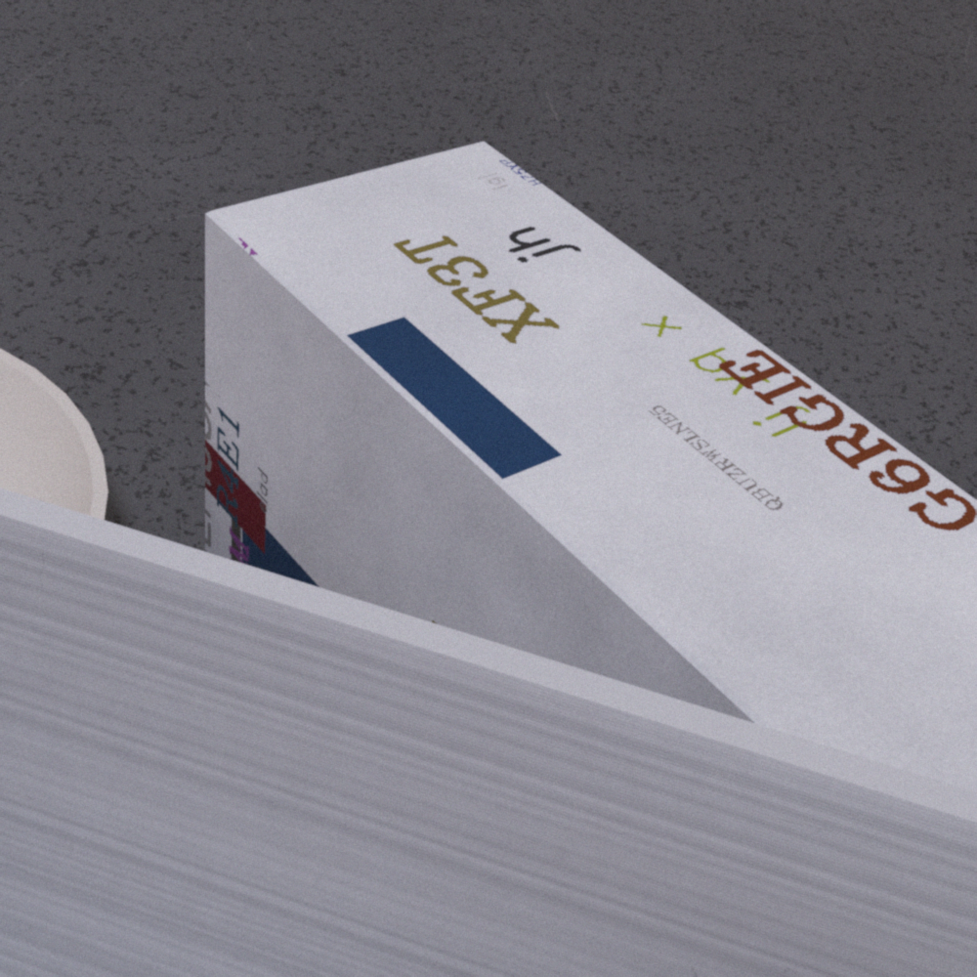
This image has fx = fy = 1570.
1. dist the spot at (68, 351) to the spot at (434, 761)? I need it in mm. No need to be exact.
260 mm
2. What's the 3D distance the spot at (185, 891) to the spot at (358, 287)? I need it in mm. No need to be exact.
109 mm
3. Checking: how far is the spot at (712, 820) from my camera right now? I need it in mm. No need to be exact.
193 mm
4. Tell me if the spot at (434, 761) is nearer to the camera than 100 mm.
no
5. Looking at this photo, what's the depth of the spot at (185, 891)? I need it in mm. No need to be exact.
238 mm
6. How far does the camera sit from the spot at (657, 26)? I need it in mm. No need to be exact.
644 mm
7. Estimate how far from the lens the spot at (559, 764) is. I need it in mm. No need to be exact.
195 mm
